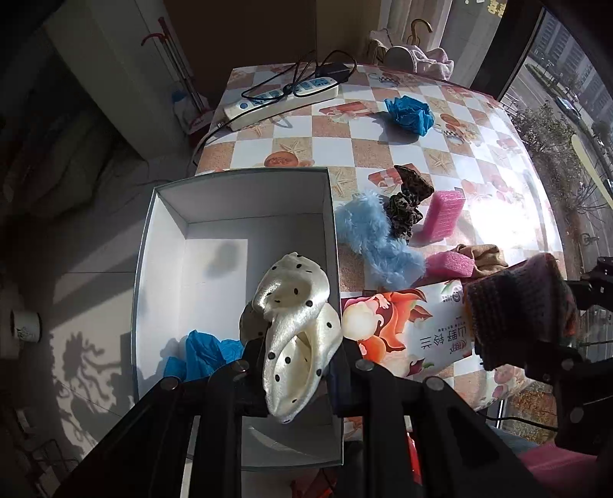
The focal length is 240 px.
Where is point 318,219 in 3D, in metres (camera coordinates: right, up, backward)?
(0.024, 0.057, -0.313)

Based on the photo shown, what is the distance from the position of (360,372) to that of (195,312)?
26.3 centimetres

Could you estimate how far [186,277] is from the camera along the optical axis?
0.976 feet

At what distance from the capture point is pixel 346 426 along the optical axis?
0.235 metres

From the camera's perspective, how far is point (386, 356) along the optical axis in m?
0.203

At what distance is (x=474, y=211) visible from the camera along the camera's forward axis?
1.022 ft

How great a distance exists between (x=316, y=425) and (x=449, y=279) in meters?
0.237

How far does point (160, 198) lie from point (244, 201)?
107 millimetres

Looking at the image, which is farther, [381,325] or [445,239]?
[445,239]

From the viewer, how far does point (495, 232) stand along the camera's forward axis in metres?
0.300

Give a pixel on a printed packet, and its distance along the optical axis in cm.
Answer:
[402, 329], 21.0 cm

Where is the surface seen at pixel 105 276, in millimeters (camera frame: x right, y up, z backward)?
(-1004, -79, -903)

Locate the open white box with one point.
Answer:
[238,202]

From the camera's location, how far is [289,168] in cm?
22.8

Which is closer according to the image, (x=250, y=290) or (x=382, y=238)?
(x=382, y=238)

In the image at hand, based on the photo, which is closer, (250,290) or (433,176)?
(250,290)

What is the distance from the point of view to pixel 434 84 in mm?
403

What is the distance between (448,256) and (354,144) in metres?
0.237

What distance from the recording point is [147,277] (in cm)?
21.7
